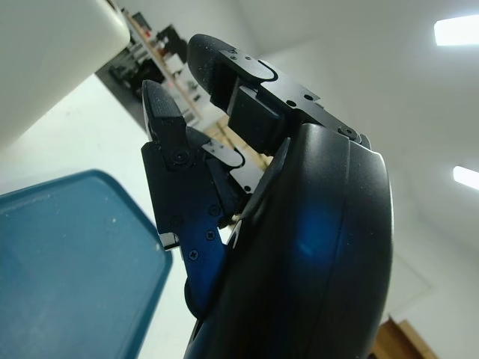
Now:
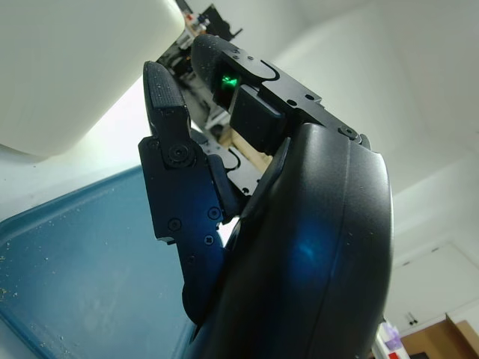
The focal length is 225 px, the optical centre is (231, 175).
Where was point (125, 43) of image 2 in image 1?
[65, 50]
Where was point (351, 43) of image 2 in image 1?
[298, 70]
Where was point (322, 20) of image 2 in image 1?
[273, 48]
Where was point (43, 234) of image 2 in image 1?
out of view
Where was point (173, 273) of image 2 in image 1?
[114, 281]
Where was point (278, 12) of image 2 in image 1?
[234, 36]
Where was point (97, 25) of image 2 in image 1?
[37, 32]
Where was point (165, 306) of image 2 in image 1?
[104, 314]
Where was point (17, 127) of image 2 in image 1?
out of view
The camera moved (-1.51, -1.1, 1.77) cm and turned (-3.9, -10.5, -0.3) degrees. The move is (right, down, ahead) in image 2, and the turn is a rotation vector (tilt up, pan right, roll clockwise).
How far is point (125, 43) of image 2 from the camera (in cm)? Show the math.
Same point in image 1: (65, 50)
Lens distortion: small
Without the rotation = (65, 50) rotated by (3.9, 10.5, 0.3) degrees = (117, 43)
Shift in x = 117 - 125 = -8 px, too small to triangulate
Depth: about 14.3 cm
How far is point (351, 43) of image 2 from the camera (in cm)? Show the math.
Same point in image 1: (298, 70)
Lens distortion: small
Without the rotation = (298, 70) rotated by (3.9, 10.5, 0.3) degrees = (350, 42)
Shift in x = 350 - 351 = -1 px, too small to triangulate
Depth: about 330.7 cm
